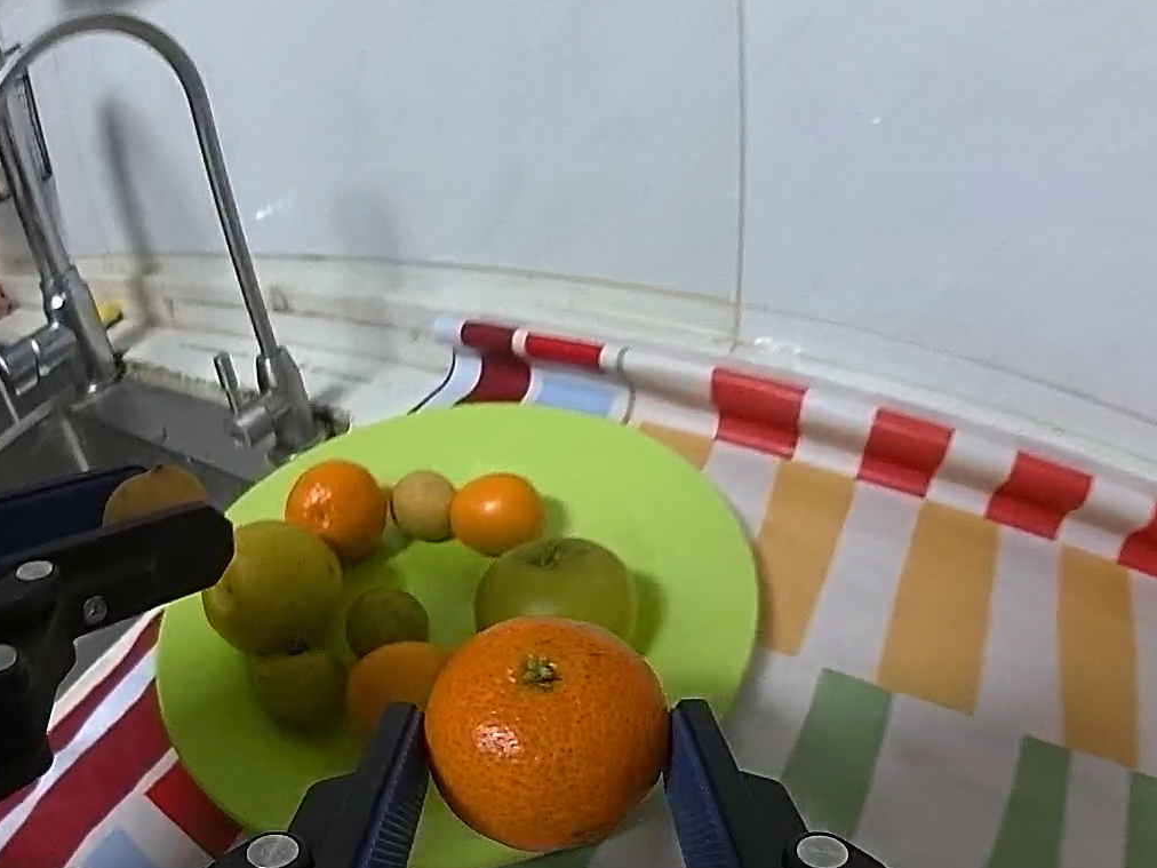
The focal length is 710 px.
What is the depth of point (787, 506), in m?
0.292
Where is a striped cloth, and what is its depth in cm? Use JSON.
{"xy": [976, 693], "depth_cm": 21.2}
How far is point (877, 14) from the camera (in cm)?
19.0
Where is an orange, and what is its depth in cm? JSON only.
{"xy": [544, 714], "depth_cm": 10.5}
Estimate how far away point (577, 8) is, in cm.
24.6
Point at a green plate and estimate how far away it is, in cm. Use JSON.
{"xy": [614, 487], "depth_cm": 29.0}
